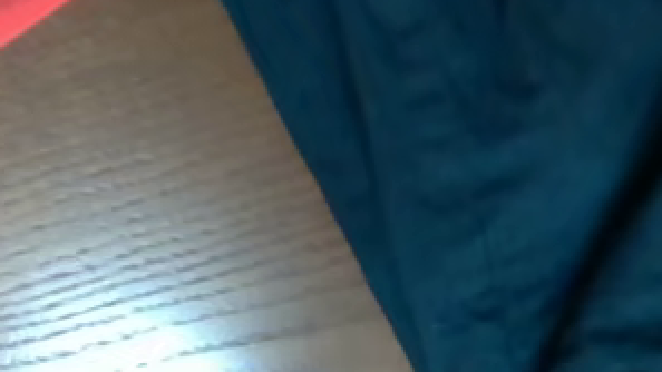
The real-world distance between point (498, 157) and point (172, 319) is approximately eleven centimetres.
The distance from point (455, 226) to point (426, 330) is four centimetres.
From where the picture was taken, point (172, 319) is about twenty-three centimetres away.
Measured from the camera, point (531, 128) is twenty-two centimetres away.
